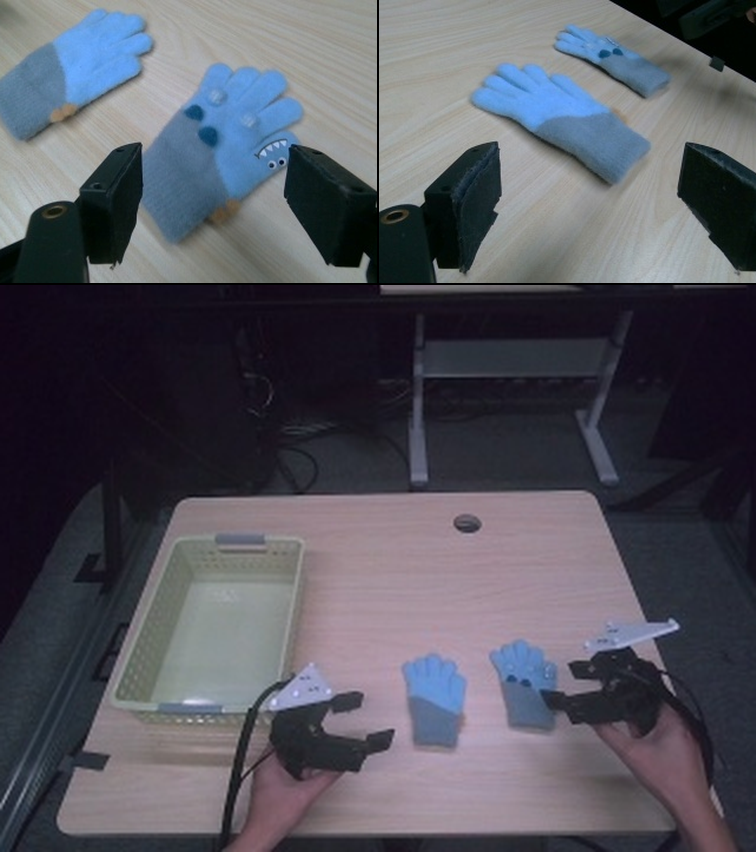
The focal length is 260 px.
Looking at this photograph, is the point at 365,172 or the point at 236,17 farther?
the point at 236,17

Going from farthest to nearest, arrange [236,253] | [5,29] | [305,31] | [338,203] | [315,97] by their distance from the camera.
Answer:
[5,29] → [305,31] → [315,97] → [236,253] → [338,203]

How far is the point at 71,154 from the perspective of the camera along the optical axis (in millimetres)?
183

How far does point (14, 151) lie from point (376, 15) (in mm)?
308

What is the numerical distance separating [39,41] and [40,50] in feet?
0.109

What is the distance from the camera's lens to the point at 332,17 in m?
0.216

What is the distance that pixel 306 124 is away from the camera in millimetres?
179

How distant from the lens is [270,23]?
219mm

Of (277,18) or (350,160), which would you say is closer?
(350,160)

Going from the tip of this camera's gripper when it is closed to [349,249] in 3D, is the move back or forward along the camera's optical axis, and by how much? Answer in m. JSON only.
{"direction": "back", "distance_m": 0.044}

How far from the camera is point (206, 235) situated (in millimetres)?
154

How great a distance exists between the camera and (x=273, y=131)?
0.171m

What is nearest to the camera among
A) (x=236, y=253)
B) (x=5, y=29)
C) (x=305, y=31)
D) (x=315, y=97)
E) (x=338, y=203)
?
(x=338, y=203)

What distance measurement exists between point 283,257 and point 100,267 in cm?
10.6

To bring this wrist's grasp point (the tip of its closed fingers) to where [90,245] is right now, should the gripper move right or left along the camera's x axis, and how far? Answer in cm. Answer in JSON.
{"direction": "left", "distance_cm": 3.6}

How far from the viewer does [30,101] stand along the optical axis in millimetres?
186

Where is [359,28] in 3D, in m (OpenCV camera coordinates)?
(0.142, -0.093, 0.209)

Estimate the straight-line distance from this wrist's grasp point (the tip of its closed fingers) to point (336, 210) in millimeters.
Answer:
54

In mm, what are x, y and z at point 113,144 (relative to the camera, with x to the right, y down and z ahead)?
(-53, 2, 184)

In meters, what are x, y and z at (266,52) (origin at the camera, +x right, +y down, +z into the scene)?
(0.064, -0.072, 0.207)

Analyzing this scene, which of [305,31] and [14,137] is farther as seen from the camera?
[305,31]

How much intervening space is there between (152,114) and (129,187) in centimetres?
11.3

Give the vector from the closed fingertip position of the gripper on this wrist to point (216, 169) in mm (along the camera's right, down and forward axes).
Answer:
(8, 11, 46)

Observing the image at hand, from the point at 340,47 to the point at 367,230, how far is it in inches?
7.24

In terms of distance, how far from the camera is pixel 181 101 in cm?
19.5

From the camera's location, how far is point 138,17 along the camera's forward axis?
223 mm
